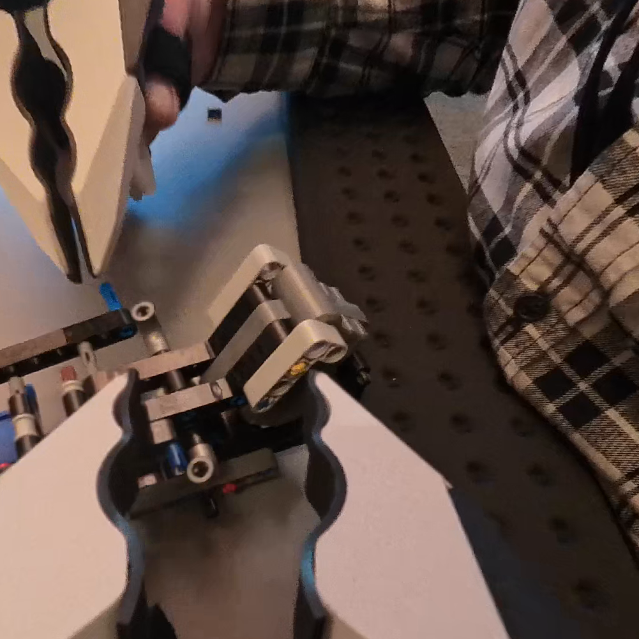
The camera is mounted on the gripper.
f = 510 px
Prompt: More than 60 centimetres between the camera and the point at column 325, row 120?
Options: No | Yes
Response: No

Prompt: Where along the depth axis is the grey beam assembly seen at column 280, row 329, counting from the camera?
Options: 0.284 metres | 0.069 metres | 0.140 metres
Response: 0.140 metres

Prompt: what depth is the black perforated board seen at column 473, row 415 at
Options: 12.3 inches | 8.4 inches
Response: 8.4 inches

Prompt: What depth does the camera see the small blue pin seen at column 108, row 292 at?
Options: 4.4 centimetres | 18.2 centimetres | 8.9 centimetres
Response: 18.2 centimetres

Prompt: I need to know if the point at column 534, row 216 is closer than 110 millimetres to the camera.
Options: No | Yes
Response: No

